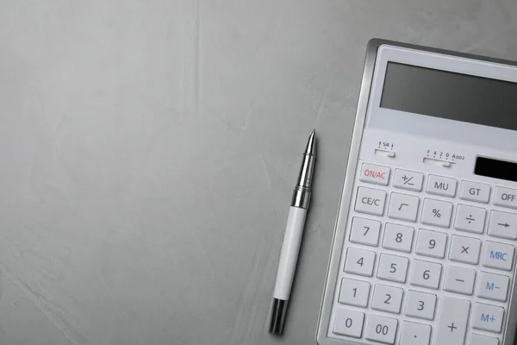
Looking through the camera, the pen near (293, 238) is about 56.3 cm away.
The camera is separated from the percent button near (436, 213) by 55.0 cm.
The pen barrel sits 56.2 cm from the camera.
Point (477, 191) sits 55.1 cm from the camera.
